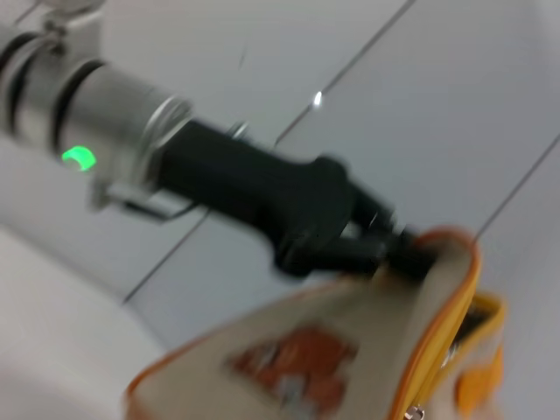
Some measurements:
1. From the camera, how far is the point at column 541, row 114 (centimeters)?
roughly 74.6 cm
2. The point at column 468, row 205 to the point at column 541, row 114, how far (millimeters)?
roughly 169 mm
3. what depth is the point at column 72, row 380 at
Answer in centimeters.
roughly 52.0 cm
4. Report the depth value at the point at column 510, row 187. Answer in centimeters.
roughly 70.9 cm
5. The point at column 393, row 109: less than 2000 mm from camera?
yes
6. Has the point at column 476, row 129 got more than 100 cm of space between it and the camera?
no
